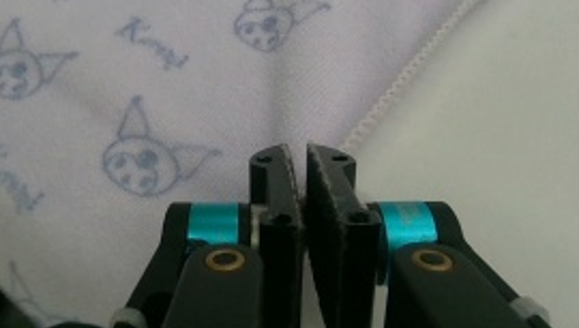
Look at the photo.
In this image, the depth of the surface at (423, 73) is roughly 11.7cm.
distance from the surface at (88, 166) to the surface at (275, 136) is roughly 4.7cm
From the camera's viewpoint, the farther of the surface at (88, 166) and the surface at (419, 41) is the surface at (419, 41).
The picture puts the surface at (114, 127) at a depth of 11.7cm.
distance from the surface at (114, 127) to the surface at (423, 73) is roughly 7.9cm
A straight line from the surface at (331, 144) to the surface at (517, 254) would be 5.4cm long.
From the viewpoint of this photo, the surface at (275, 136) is 11.4cm away.
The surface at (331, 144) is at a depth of 11.0cm.
